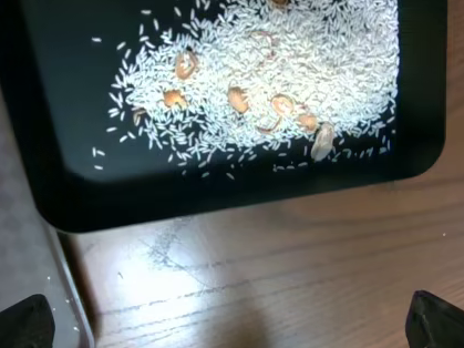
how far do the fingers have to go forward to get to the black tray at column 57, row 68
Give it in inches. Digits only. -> 7.2
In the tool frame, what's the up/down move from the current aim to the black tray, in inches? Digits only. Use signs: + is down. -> -1.9
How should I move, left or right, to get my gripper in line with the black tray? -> left
